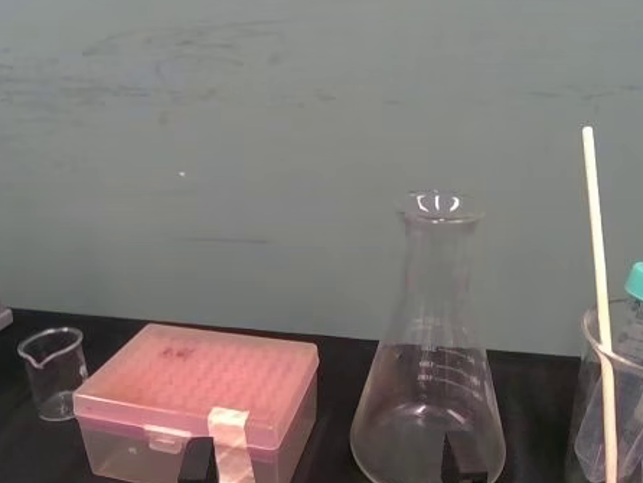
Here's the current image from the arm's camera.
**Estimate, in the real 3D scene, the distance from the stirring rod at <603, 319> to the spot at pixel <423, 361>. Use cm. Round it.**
9 cm

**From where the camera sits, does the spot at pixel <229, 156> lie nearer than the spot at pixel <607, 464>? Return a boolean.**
false

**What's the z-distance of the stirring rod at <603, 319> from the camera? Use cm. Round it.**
27 cm

